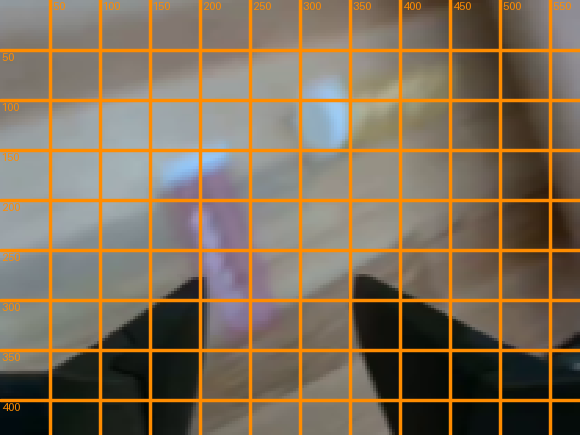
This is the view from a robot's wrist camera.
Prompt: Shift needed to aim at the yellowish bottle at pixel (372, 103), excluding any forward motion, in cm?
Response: 4.6 centimetres to the right and 4.6 centimetres up.

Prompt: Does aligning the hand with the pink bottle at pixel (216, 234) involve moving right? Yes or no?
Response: no

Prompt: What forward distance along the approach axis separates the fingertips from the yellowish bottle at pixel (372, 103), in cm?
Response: Approx. 8.5 centimetres.

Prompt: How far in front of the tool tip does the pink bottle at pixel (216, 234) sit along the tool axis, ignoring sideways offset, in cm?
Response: About 4.7 centimetres, forward only.

